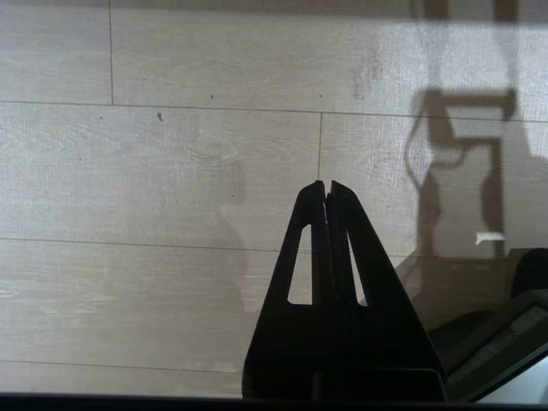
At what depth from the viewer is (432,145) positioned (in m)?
0.498

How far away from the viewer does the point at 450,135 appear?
0.494m

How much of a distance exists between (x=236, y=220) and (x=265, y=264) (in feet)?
0.249

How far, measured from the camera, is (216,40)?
1.639 feet

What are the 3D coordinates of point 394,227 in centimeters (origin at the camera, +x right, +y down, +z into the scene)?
(17.2, 3.1, 52.0)

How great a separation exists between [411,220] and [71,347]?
55.0 cm

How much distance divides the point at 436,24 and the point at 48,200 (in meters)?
0.587

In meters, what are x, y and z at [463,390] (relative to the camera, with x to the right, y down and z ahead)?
(0.169, 0.165, 0.319)

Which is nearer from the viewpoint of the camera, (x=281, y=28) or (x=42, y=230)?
(x=281, y=28)

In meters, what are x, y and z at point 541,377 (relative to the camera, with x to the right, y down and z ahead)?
(0.217, 0.139, 0.286)

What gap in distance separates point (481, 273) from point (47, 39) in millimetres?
685

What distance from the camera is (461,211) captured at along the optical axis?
0.509 metres

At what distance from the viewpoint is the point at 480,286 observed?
52.3 centimetres

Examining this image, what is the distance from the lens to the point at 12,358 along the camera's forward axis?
0.599m

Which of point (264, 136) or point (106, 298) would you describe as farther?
point (106, 298)

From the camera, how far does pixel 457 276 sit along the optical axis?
1.718ft

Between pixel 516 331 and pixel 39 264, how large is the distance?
62.0 cm

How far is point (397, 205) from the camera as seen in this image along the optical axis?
1.689 feet

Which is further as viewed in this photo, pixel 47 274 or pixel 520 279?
pixel 47 274

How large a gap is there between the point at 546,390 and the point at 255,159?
401mm

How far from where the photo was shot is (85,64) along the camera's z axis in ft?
1.700
